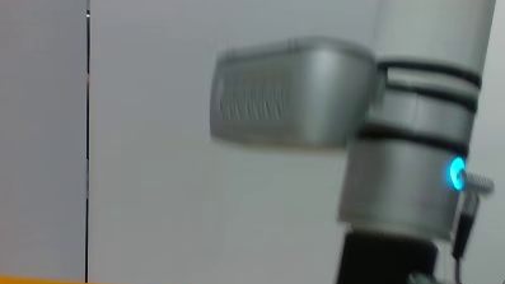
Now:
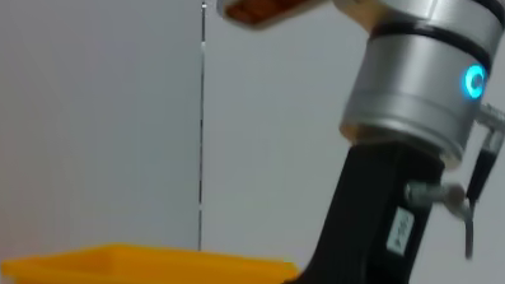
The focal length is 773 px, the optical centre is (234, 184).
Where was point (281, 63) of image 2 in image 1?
[173, 73]
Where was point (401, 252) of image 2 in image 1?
moved
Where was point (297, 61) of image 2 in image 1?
[189, 71]
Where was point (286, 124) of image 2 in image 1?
[179, 138]
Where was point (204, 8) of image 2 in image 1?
[89, 17]
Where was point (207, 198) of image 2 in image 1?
[94, 218]
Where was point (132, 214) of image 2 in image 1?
[8, 240]
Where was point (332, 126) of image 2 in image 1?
hidden
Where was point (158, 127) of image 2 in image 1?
[37, 143]
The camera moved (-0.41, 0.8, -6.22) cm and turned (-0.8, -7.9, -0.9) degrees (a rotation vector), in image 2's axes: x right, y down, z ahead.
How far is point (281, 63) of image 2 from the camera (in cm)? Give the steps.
In image 1: (173, 73)
Lens distortion: small
Corrected for the turn = (173, 73) rotated by (0.8, 7.9, 0.9) degrees = (282, 62)
Parallax in x = 282 - 281 = 1 px, too small to triangulate
Depth ≈ 92.6 cm
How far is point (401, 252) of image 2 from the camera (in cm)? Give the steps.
In image 1: it moved, so can't triangulate
Depth ≈ 36.0 cm
